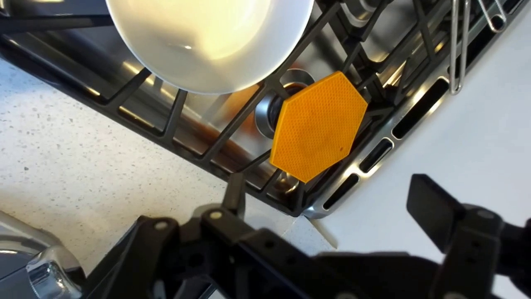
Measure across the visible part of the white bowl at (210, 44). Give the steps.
Real size ≈ 15.1 cm
Opposite edges: (127, 46), (294, 46)
Size in pixels = 294 − 127 = 167 px
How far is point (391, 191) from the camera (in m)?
0.590
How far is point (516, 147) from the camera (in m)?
0.543
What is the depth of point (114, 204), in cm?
40.8
